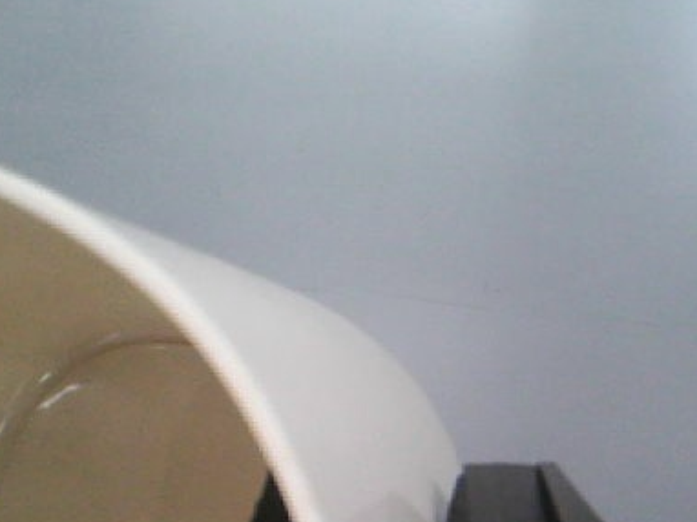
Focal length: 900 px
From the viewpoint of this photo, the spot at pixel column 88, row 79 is 1.95 m away.
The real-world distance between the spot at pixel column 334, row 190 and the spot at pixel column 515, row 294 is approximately 0.40 m.
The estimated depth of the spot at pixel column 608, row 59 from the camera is 1.73 m.
